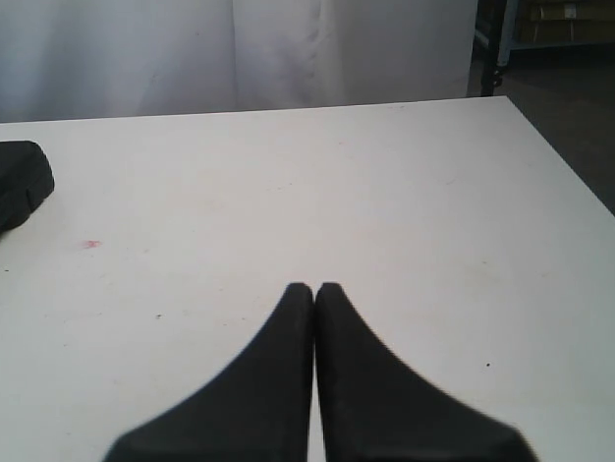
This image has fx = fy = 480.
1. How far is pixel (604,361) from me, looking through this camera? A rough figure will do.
~32 centimetres
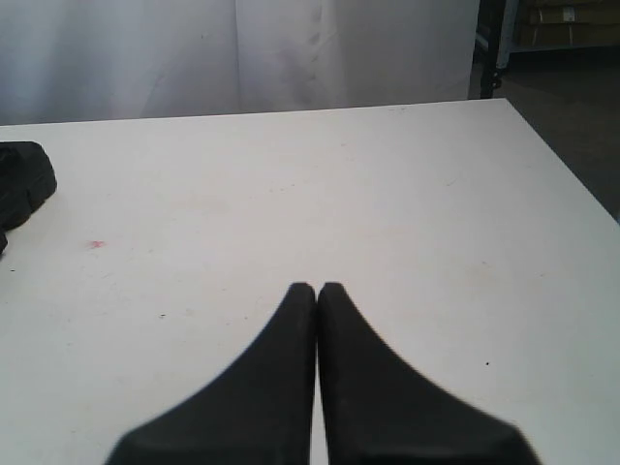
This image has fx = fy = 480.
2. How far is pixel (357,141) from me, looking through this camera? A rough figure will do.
~60 centimetres
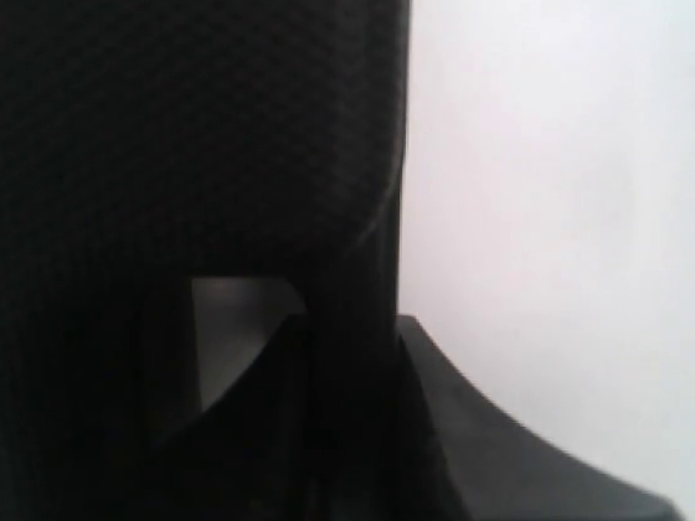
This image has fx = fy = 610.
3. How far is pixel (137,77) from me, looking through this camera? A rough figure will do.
~7 centimetres
